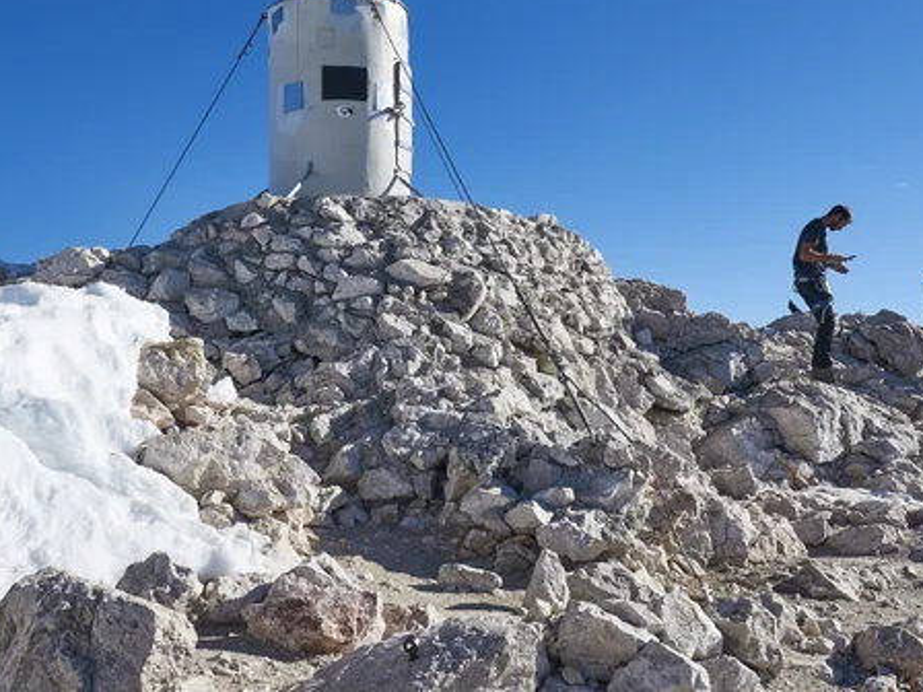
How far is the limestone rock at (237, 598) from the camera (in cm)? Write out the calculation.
Edges: (203, 588), (268, 588)
Real size ≈ 33.1 cm
Size in the image = 268 - 203 = 65 px
Focal length ≈ 1000 px
Depth = focal length * real size / size in the image = 1000 * 33.1 / 65 = 509.2 cm
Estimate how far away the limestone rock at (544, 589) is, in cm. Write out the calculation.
Edges: (556, 553), (534, 619)
Real size ≈ 39.0 cm
Size in the image = sqrt((556 - 534)^2 + (619 - 553)^2) = 70 px
Depth = focal length * real size / size in the image = 1000 * 39.0 / 70 = 557.1 cm
